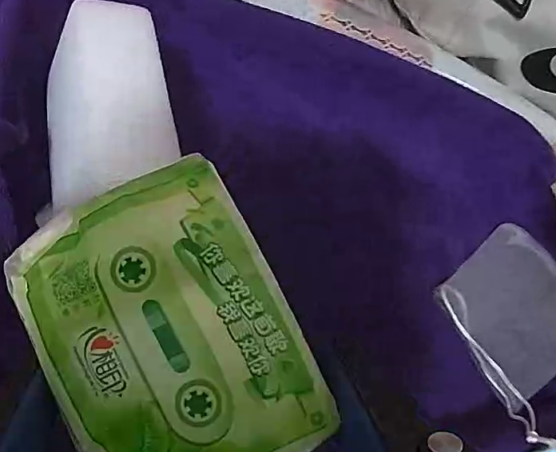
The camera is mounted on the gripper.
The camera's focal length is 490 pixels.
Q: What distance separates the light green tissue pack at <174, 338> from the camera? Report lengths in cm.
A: Looks like 9.8 cm.
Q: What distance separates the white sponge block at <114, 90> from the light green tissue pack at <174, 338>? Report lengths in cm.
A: About 7.8 cm apart.
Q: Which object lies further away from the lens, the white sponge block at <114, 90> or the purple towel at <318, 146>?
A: The farther one is the purple towel.
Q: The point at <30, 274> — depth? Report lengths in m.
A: Maybe 0.098 m.
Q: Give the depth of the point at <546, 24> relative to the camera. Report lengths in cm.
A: I'd estimate 30.2 cm.
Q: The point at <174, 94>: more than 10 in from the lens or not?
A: no
